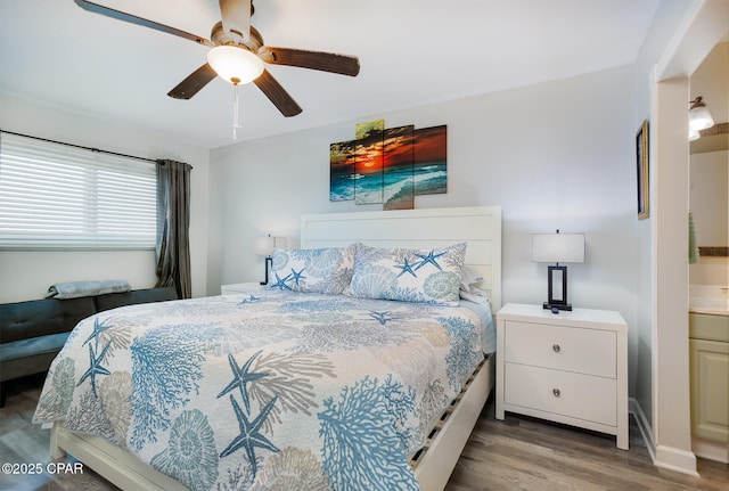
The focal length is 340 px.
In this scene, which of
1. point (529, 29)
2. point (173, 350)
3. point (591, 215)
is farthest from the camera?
point (591, 215)

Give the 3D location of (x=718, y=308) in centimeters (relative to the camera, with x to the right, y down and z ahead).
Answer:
(177, 31, 169)

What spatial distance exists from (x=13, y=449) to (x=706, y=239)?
4094 millimetres

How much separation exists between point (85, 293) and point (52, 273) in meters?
0.35

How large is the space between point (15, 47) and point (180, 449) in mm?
2788

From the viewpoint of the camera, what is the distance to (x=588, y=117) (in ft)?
8.10

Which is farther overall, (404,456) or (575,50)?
(575,50)

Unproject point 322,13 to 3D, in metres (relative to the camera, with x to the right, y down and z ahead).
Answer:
(-0.23, -1.30, 1.89)

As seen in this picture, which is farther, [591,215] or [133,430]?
[591,215]

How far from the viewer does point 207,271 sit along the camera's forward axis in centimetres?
451

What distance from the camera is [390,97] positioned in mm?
2951

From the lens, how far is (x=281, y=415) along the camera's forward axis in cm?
101

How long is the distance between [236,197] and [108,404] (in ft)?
10.3

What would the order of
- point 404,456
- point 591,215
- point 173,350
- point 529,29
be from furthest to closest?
point 591,215, point 529,29, point 173,350, point 404,456

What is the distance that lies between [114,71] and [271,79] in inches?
58.1

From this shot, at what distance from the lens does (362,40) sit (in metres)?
2.14

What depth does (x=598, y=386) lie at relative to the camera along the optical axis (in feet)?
6.29

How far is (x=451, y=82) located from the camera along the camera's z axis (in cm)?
268

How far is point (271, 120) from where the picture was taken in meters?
3.55

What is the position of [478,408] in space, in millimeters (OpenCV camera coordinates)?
(699, 995, 2066)

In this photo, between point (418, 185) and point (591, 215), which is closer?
point (591, 215)

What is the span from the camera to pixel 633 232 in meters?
2.31

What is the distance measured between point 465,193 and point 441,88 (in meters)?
0.88
